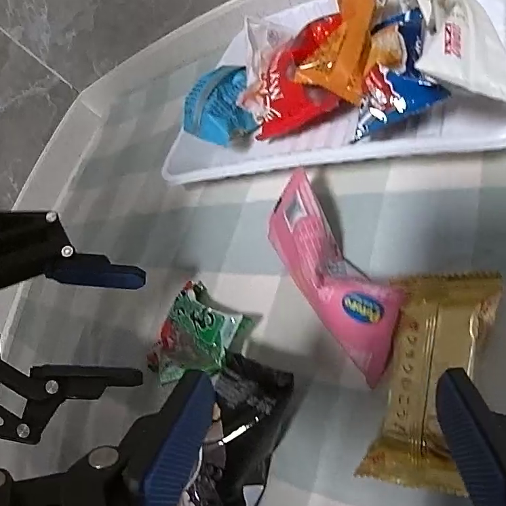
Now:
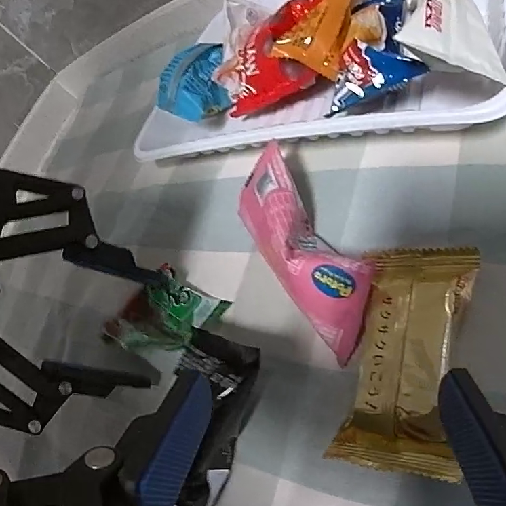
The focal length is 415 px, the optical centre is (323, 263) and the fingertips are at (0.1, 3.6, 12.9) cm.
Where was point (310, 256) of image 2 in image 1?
[340, 282]
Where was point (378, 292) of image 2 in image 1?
[406, 317]
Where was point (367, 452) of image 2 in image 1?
[396, 469]
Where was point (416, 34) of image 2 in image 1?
[436, 60]
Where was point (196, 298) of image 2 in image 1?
[219, 319]
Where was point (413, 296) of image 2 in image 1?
[439, 320]
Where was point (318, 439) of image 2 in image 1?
[349, 458]
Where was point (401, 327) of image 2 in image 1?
[428, 351]
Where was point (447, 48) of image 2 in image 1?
[466, 74]
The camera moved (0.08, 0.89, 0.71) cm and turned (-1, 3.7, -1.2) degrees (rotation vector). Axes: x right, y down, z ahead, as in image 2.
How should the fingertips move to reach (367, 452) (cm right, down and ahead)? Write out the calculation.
In image 1: (396, 469)
Lens distortion: too large to triangulate
Depth by eye ≈ 13.9 cm
Right of the camera ≈ 1.6 cm
Down from the camera ≈ 6.9 cm
From the fingertips = (right, down, depth) - fingertips = (1.6, 6.9, 13.9) - (0.1, 3.6, 12.9) = (1.5, 3.3, 1.0) cm
Would the fingertips close on that exact spot? no
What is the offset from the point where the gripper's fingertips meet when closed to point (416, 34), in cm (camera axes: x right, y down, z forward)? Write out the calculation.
In image 1: (436, 60)
Lens distortion: too large to triangulate
Depth by eye ≈ 16.0 cm
Right of the camera ≈ 4.1 cm
Down from the camera ≈ -10.1 cm
From the fingertips = (right, down, depth) - fingertips = (4.1, -10.1, 16.0) - (0.1, 3.6, 12.9) = (4.0, -13.7, 3.1) cm
Would the fingertips close on that exact spot? no
